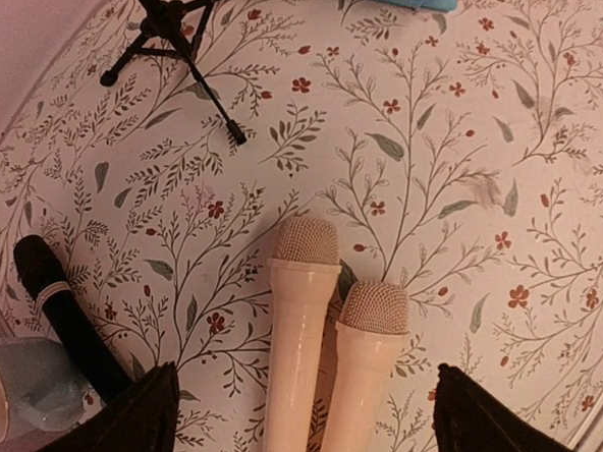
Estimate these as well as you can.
claw alignment to the black stand seen at [162, 21]: 11 cm left and 13 cm up
the black microphone seen at [40, 271] L/R of the jaws: left
the black microphone seen at [40, 271] forward distance from tips along the tool axis: 14 cm
axial distance tip to the black stand seen at [162, 21]: 22 cm
